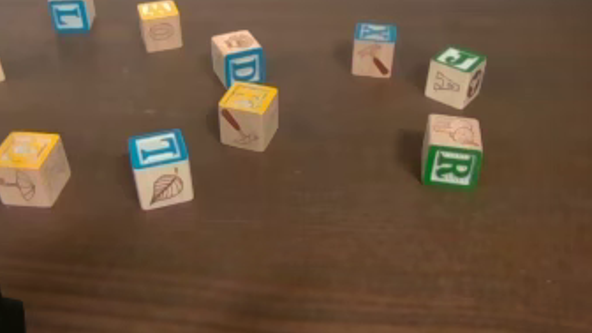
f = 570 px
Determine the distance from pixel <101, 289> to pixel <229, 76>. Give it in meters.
0.187 m.
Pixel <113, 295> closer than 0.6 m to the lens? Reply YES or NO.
YES.
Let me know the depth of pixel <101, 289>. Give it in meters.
0.284 m.
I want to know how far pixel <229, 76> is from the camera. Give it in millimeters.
414 mm.
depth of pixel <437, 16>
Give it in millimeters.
521 mm.
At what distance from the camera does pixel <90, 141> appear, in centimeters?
37.3 cm.
